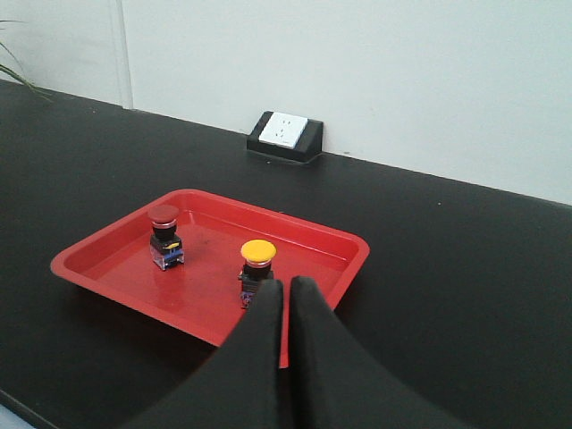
Seen from the camera, the surface at column 110, row 45 lies further off than the surface at column 384, row 371 by about 43 inches.
Given the surface at column 532, row 104 and the surface at column 349, row 406, the farther one from the lens is the surface at column 532, row 104.
In camera coordinates, the surface at column 564, row 246 has a depth of 27 inches.
The surface at column 222, row 19 lies at roughly 39 inches from the camera.
